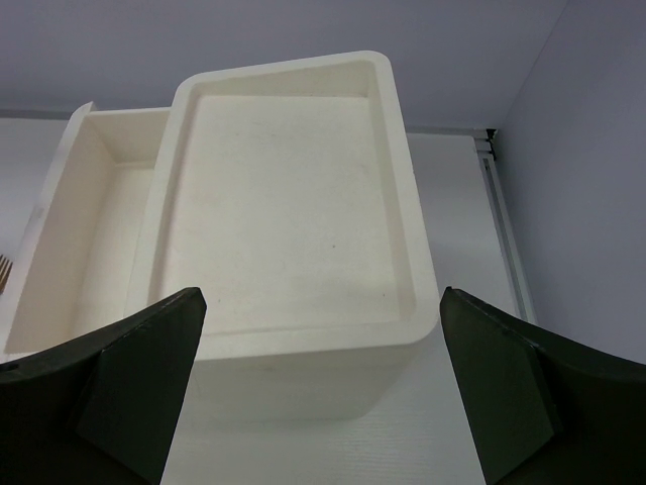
Which is closer to the camera if you compare the point at column 567, row 96 and the point at column 417, row 142?
=> The point at column 567, row 96.
The point at column 515, row 16: how much farther than the point at column 273, row 285? Measure in centimeters.
=> 27 cm.
Checking: how far is the point at column 489, row 266 from my camera right now? Measure in centimeters.
=> 56 cm.
Looking at this photo, what's the depth of the point at column 79, row 351? Measure in centimeters.
=> 9 cm.
Checking: how far is the point at column 120, row 463 from my camera right now? Measure in centimeters.
=> 9 cm.
Find the distance between the point at column 273, row 285 and the point at column 489, row 266. Measure in centimeters.
=> 39 cm.
